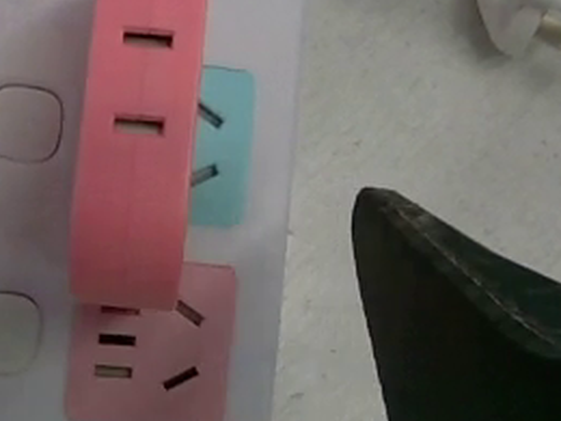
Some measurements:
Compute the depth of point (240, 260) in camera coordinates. Maybe 18 cm.
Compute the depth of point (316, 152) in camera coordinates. Maybe 22 cm.
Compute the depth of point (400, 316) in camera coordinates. Maybe 13 cm.
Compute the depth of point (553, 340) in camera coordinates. Maybe 9 cm.
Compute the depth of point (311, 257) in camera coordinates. Maybe 22 cm.
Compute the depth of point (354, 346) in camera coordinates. Maybe 23 cm.
